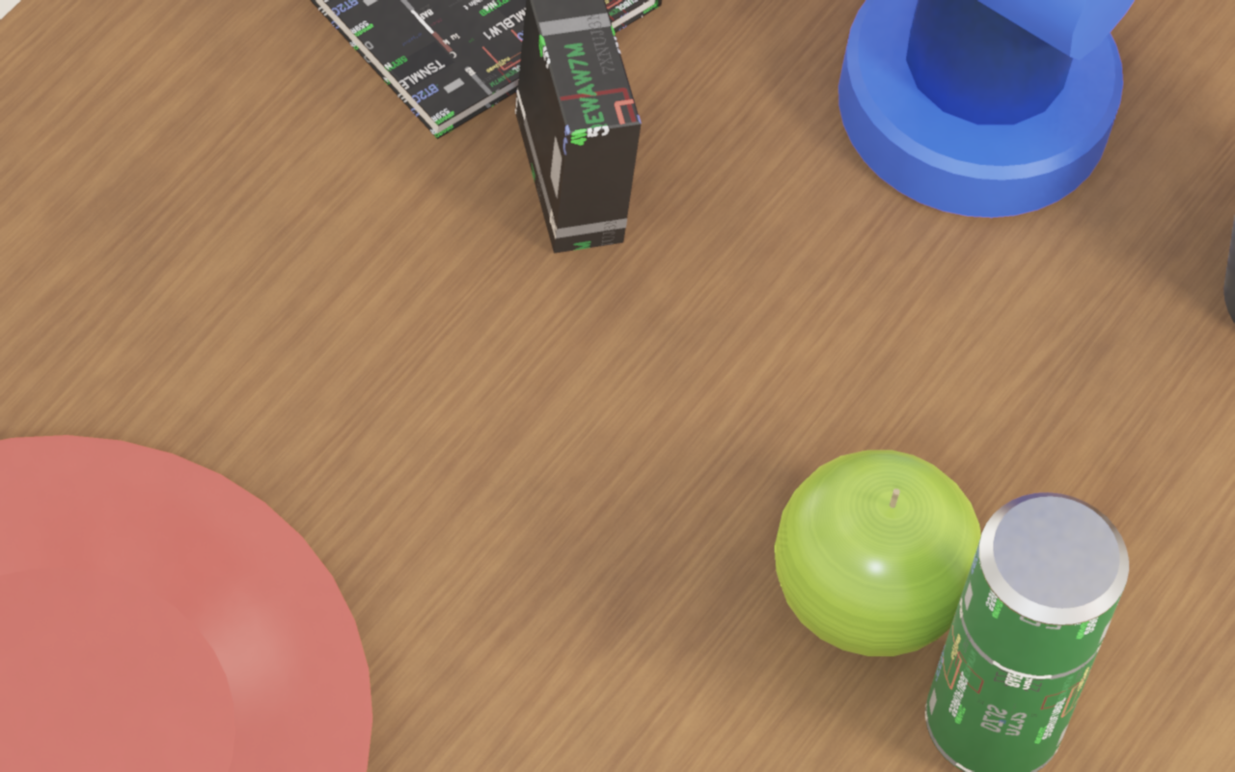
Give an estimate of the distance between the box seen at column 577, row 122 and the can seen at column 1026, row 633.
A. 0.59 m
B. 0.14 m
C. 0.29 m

C

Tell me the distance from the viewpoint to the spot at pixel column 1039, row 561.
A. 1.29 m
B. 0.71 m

A

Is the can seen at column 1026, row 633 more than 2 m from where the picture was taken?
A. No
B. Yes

A

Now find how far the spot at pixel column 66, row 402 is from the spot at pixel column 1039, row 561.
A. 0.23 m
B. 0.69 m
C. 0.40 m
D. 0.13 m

C

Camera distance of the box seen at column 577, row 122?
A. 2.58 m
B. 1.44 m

B

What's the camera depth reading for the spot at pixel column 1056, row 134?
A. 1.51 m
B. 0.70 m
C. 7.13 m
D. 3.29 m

A

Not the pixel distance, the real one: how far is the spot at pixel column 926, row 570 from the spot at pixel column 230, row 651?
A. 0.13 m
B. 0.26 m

B

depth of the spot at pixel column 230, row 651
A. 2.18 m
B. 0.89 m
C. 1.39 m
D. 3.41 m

C

